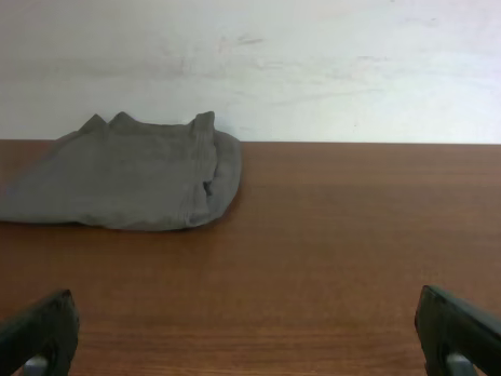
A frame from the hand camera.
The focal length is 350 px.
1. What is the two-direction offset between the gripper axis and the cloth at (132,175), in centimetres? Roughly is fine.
left 16 centimetres and down 13 centimetres
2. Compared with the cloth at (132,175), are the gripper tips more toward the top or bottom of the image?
bottom
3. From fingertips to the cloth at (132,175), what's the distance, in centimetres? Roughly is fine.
41 centimetres
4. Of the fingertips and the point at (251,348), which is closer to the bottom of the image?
the point at (251,348)
